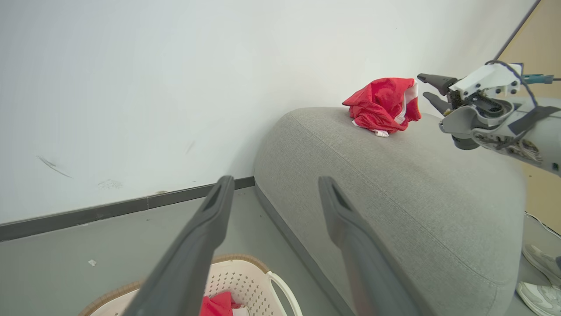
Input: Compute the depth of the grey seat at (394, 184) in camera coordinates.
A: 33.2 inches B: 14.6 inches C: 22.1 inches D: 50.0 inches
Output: B
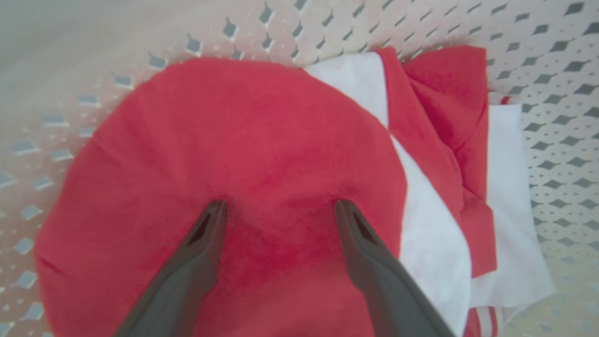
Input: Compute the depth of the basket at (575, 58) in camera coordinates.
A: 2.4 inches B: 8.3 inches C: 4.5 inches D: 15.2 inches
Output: C
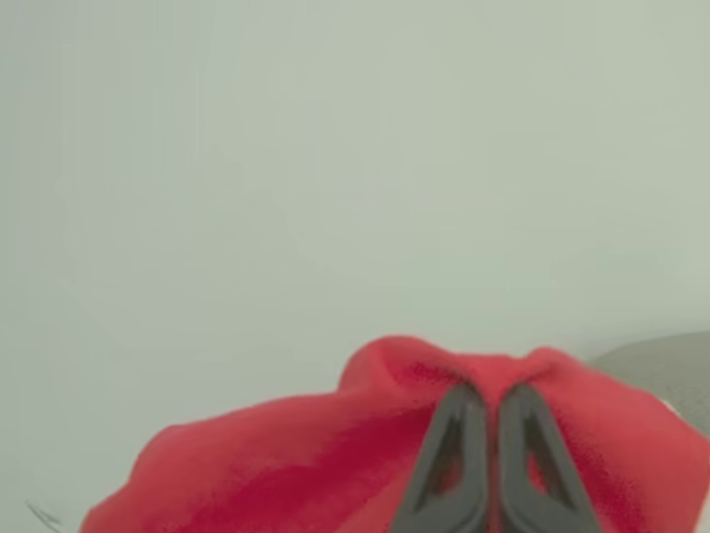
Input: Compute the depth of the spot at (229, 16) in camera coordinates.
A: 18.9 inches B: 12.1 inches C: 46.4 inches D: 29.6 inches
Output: A
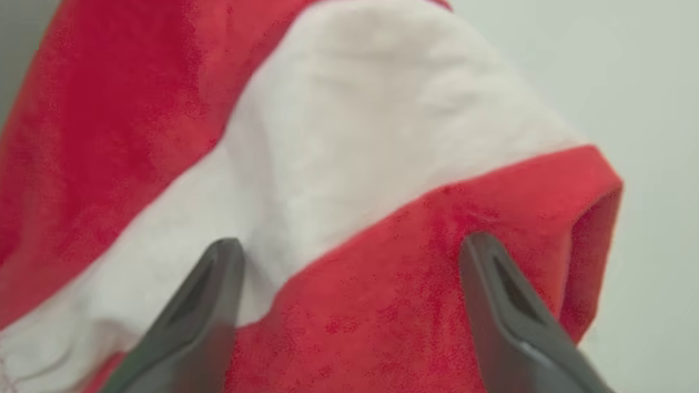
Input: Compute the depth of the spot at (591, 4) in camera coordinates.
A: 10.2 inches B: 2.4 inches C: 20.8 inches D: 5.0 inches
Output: C
